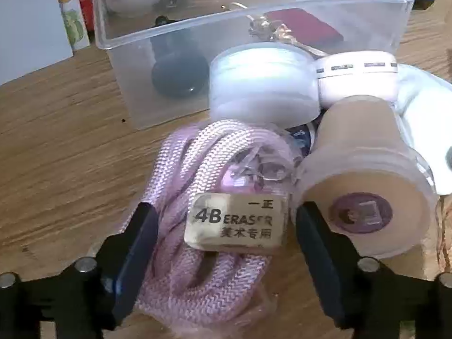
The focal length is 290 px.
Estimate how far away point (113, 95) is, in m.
0.22
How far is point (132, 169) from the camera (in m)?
0.17
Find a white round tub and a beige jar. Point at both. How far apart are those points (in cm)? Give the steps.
White round tub: at (261, 89), depth ≈ 14.5 cm
Beige jar: at (360, 159), depth ≈ 9.7 cm
Difference across the image ≈ 4.5 cm
Depth difference = 14.5 − 9.7 = 4.8 cm
Total distance = √(difference across the image² + depth difference²) = √(4.5² + 4.8²) = 6.6 cm
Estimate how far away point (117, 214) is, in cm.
15.1
